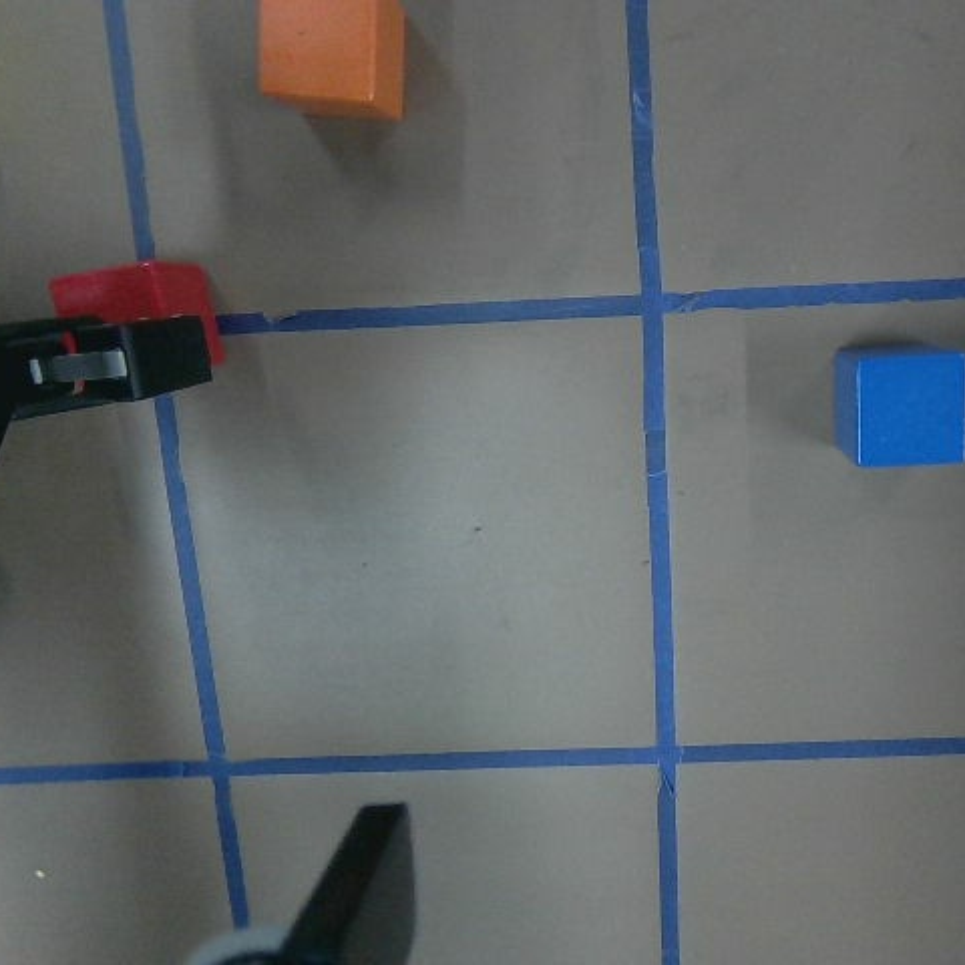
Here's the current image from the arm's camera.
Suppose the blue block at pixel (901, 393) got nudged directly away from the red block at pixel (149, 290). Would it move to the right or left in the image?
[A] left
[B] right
[B] right
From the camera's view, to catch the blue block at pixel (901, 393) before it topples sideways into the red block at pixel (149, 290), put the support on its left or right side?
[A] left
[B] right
[A] left
